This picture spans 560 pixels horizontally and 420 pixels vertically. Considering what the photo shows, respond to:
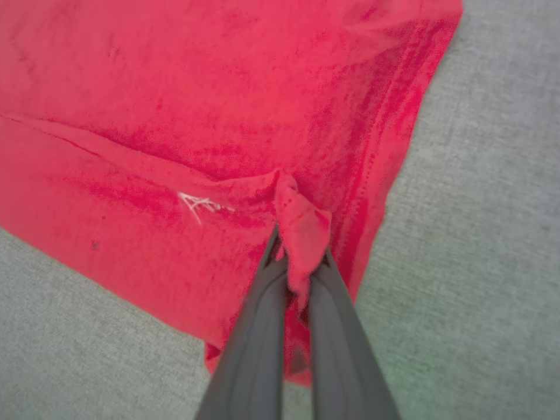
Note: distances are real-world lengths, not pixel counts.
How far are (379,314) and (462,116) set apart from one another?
3.59 inches

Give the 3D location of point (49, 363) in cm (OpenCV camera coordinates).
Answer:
(-11.9, 7.9, 14.8)

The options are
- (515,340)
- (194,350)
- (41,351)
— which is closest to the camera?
(515,340)

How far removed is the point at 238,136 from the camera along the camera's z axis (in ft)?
0.452

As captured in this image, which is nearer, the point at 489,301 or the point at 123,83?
the point at 489,301

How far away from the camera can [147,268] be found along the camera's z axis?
0.132 metres

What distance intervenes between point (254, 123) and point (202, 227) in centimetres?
5.4

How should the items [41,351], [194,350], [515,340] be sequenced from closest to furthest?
1. [515,340]
2. [194,350]
3. [41,351]

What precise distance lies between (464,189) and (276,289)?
89 mm

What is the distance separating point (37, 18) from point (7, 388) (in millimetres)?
226

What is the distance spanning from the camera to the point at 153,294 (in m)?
0.131

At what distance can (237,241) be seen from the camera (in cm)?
12.4

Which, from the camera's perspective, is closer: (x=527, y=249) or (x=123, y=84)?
(x=527, y=249)

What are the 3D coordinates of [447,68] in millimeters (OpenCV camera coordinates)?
(76, -65, 124)

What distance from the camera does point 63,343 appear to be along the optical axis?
0.479 feet

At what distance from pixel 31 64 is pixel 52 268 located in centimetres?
13.0

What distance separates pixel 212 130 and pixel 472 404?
0.158 m

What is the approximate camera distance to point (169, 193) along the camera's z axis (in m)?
0.138

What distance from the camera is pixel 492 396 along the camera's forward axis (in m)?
0.099

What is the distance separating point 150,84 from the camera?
15.4 cm

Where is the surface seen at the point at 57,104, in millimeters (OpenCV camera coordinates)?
(-131, -62, 168)

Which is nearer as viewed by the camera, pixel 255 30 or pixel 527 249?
pixel 527 249

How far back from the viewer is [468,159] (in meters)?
0.114
